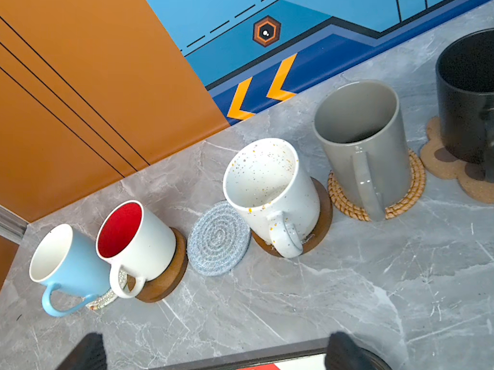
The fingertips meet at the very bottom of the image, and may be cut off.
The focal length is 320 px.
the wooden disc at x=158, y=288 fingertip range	15.4 inches.
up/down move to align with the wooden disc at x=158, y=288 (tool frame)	10.5 inches down.
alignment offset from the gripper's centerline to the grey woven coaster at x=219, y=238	0.1 inches to the right, 8.2 inches down.
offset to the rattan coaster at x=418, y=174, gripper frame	9.0 inches to the right, 3.4 inches down, 10.1 inches forward.
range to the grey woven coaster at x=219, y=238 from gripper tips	14.5 inches.
